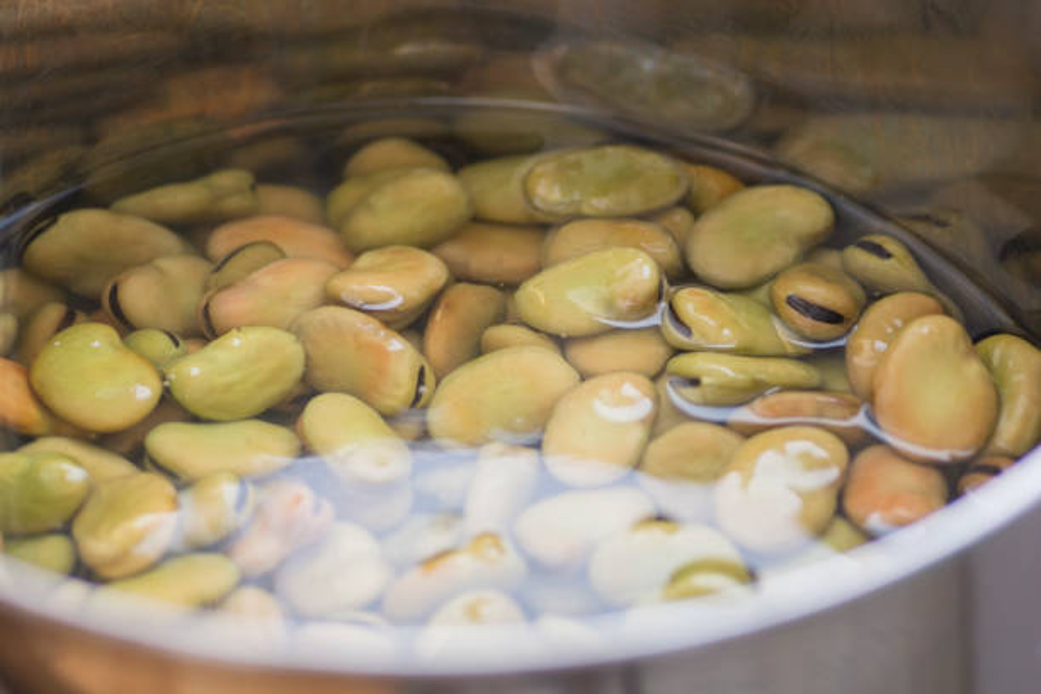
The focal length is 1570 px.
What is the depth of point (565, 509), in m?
0.194
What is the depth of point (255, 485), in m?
0.198
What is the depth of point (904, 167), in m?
0.254
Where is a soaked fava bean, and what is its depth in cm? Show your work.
Pixel: (97, 249)
Opposite edges: (22, 261), (179, 237)
Size in the image = sqrt((179 - 22)^2 + (261 - 237)^2) = 159 px
Actual size: about 2.4 cm
Distance = focal length * actual size / size in the image = 1570 * 2.4 / 159 = 23.7 cm
